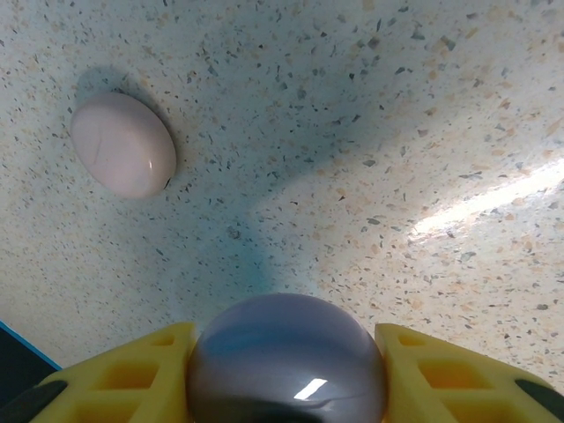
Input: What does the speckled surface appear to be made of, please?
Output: It looks like terrazzo.
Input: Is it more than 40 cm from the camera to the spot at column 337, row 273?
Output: No.
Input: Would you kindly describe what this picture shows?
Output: A smooth, pale pinkish oval object rests on a speckled surface with a bright streak of reflected light, while yellow gripper parts and a shiny, rounded greyish shape appear at the bottom edge.
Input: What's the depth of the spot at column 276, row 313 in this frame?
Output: ~7.9 cm.
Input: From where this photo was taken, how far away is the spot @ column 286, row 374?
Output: ~7.4 cm.
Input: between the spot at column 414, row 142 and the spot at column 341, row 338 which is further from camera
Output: The spot at column 414, row 142.
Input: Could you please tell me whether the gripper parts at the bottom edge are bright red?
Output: No, they're yellow.
